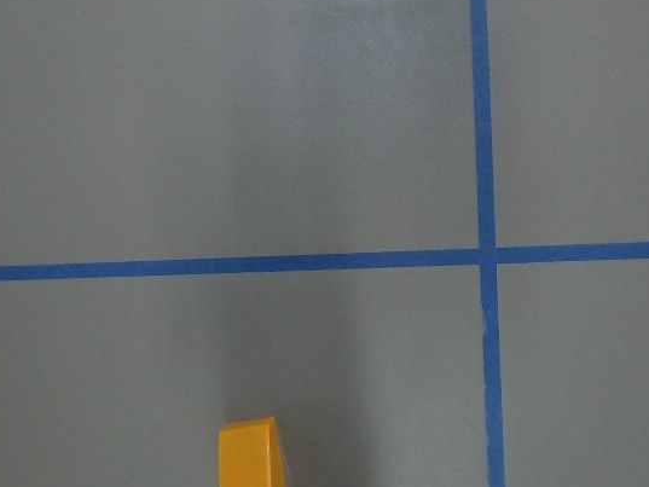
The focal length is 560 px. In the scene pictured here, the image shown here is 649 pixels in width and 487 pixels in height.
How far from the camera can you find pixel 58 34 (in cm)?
37.0

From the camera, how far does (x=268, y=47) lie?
355 mm

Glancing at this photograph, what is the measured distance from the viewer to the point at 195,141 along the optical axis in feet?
1.176

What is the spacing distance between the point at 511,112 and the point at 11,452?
0.387 metres

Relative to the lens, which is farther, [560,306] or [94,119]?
[94,119]

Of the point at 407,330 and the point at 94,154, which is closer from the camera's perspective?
the point at 407,330

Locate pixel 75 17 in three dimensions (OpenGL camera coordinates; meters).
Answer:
(-0.164, 0.149, -0.369)

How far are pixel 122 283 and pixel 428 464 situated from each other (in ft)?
0.732

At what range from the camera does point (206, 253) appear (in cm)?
35.6

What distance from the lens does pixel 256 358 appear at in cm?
35.1

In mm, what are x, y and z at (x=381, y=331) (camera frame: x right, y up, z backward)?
(35, -54, -343)

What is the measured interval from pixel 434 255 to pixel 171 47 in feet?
0.703

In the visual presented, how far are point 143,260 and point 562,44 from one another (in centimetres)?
29.1

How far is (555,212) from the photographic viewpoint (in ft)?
1.097

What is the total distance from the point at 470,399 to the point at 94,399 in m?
0.238

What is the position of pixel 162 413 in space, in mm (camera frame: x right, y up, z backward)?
(-104, -109, -356)

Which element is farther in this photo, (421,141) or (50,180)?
(50,180)

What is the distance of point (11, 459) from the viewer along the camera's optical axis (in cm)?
36.5

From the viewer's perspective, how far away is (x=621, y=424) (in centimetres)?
32.7

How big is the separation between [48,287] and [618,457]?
0.368 m

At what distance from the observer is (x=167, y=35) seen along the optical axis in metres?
0.362
